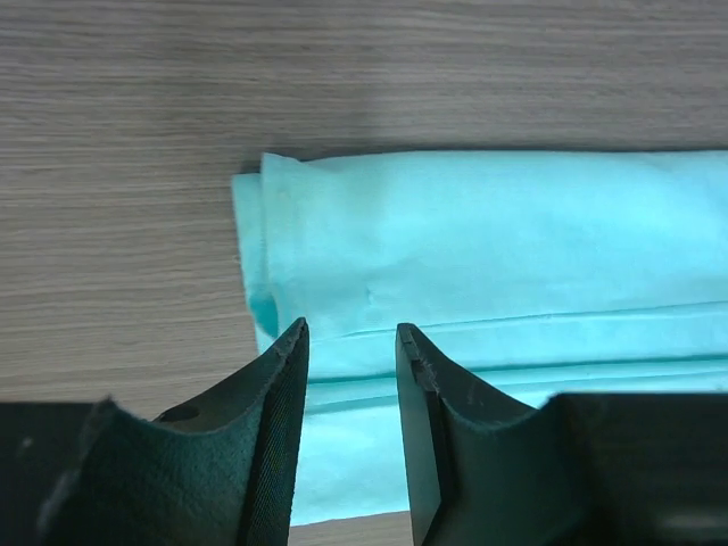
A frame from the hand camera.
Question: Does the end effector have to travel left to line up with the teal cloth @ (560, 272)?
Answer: No

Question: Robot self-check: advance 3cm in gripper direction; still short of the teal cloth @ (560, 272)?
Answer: Yes

